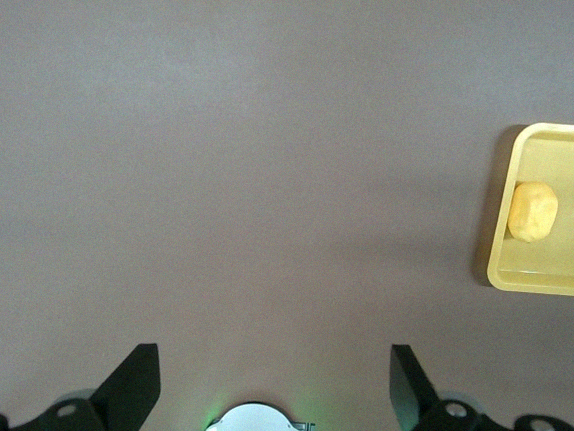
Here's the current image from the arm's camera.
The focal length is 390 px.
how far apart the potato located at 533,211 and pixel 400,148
Approximately 8.3 in.
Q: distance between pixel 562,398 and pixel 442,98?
Approximately 22.0 in.
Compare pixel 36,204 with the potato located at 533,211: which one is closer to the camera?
The potato located at 533,211.
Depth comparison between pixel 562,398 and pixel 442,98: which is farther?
Pixel 562,398.
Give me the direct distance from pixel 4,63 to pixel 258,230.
Approximately 17.9 in.
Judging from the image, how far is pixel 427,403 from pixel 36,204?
Approximately 27.6 in.
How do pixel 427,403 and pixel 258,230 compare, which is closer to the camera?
Pixel 427,403.
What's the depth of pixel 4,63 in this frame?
Approximately 23.6 in.
